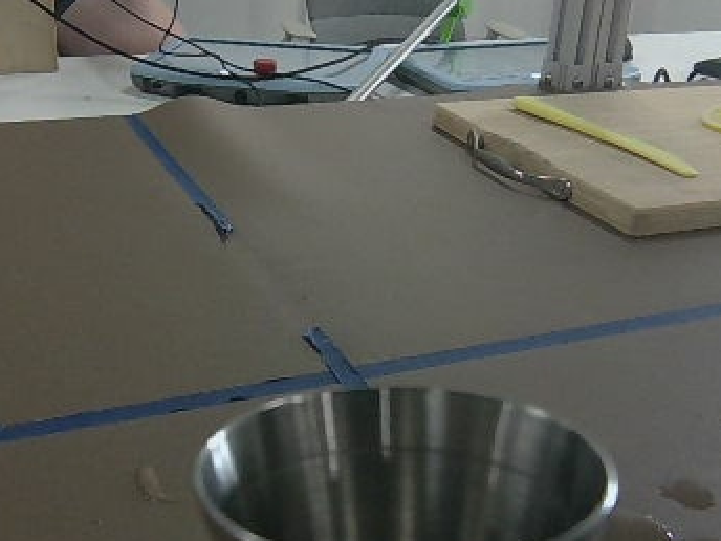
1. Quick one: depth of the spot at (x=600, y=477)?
The spot at (x=600, y=477) sits about 19.0 centimeters away.
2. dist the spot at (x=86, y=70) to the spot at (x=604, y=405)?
Roughly 105.9 centimeters.
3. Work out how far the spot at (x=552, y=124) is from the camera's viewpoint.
It's roughly 69.1 centimeters from the lens.
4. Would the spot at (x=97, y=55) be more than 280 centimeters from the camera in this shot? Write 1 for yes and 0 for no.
0
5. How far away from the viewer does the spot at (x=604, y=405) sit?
Estimated at 38.4 centimeters.
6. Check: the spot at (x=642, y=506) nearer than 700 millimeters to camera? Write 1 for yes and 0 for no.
1
